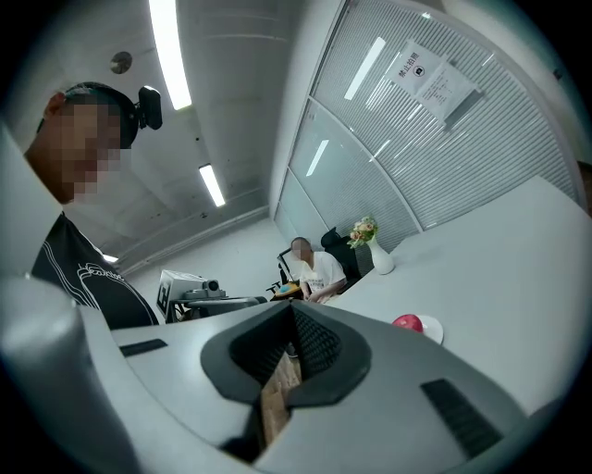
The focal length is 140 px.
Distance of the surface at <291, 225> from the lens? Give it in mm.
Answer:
3182 millimetres
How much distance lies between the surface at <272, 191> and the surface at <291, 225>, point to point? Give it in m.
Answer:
0.987 metres
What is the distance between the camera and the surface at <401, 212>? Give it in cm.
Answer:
95.6 centimetres
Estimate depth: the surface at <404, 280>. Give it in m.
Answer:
0.494 metres
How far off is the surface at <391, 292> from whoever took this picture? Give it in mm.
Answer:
481 millimetres
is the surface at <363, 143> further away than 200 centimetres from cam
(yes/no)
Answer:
No
